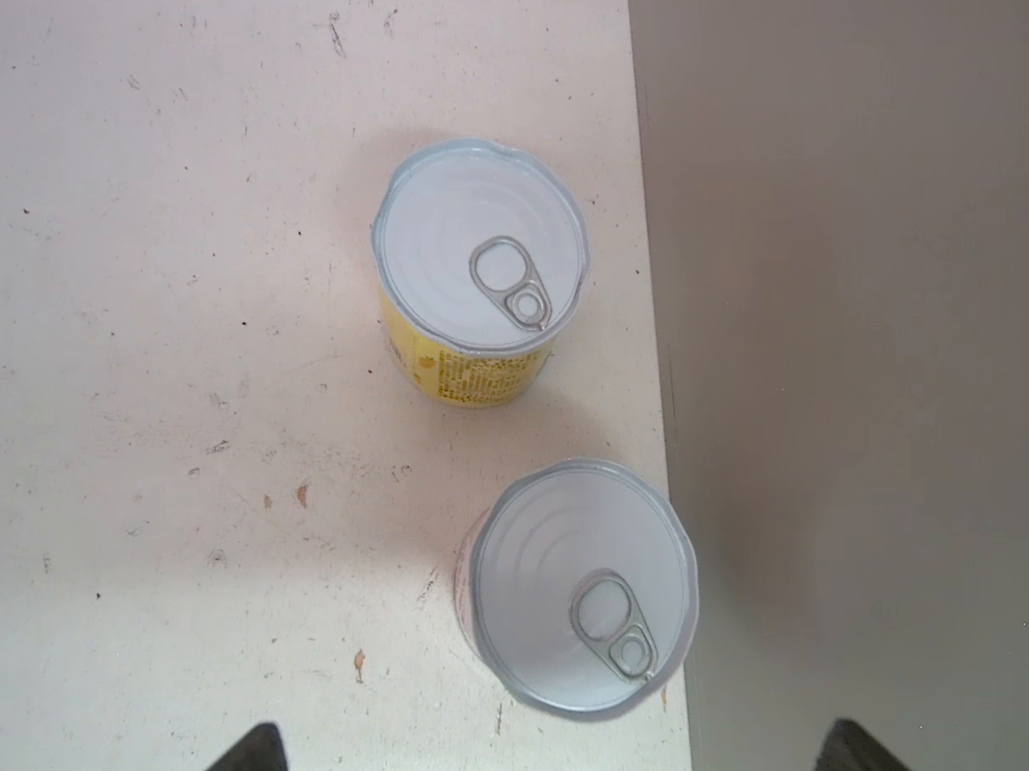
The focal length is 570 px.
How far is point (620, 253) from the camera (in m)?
0.276
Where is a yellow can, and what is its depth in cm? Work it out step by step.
Pixel: (478, 223)
Opposite edges: (379, 284), (588, 259)
Apparent size = √((588 - 379)² + (284 - 259)²) = 210 px
Actual size ≈ 7.1 cm
Distance = focal length × actual size / apparent size = 570 × 7.1 / 210 = 19.3 cm
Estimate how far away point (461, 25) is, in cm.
28.2
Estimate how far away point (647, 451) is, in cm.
25.7
